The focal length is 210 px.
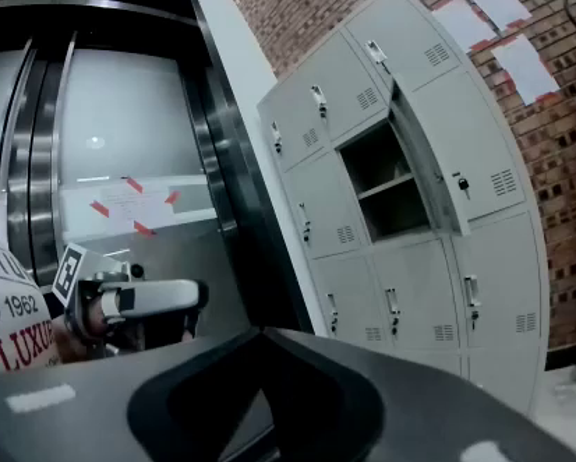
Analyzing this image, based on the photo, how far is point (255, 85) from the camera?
122.4 cm

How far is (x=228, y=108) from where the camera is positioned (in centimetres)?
97.2

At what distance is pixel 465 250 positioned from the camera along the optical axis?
0.575m

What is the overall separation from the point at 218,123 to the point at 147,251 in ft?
2.531

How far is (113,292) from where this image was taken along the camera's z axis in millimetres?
154

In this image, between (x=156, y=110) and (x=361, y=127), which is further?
(x=156, y=110)

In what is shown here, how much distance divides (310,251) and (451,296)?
0.619 meters

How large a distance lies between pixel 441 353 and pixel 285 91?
52.51 inches

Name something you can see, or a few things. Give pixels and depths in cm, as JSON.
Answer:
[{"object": "open door", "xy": [423, 158], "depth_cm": 52.2}]

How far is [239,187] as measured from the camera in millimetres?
1018

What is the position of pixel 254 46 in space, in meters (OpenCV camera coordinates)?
(-0.254, -1.547, 1.408)

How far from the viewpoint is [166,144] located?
93.6 cm

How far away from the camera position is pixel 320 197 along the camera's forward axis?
3.050ft

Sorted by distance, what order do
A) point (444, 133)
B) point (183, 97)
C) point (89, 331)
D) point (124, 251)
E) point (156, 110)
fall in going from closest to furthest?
1. point (89, 331)
2. point (444, 133)
3. point (124, 251)
4. point (156, 110)
5. point (183, 97)

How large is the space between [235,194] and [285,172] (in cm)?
28.2

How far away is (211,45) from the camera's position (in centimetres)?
102.8

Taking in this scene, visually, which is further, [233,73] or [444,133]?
[233,73]

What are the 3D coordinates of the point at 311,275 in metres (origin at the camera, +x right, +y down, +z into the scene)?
(0.120, 0.223, 1.043)
